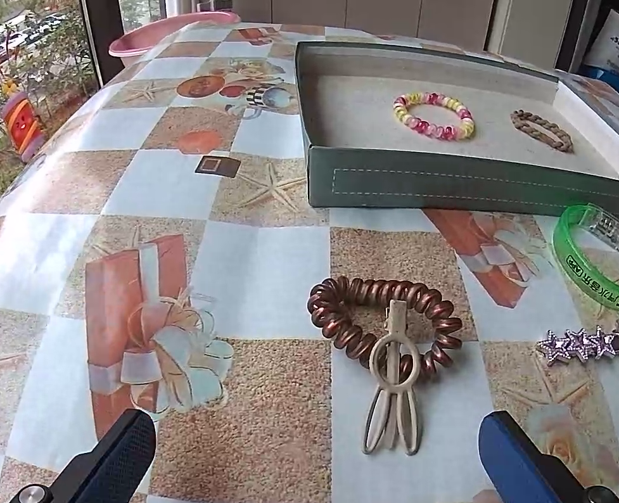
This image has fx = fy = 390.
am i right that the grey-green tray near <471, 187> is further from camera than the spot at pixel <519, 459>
Yes
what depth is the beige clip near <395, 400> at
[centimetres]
12.9 cm
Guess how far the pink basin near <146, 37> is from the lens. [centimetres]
106.2 cm
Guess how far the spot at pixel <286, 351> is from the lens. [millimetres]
147 mm
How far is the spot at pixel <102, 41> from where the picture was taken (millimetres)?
968 mm
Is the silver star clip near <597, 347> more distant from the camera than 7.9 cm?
Yes
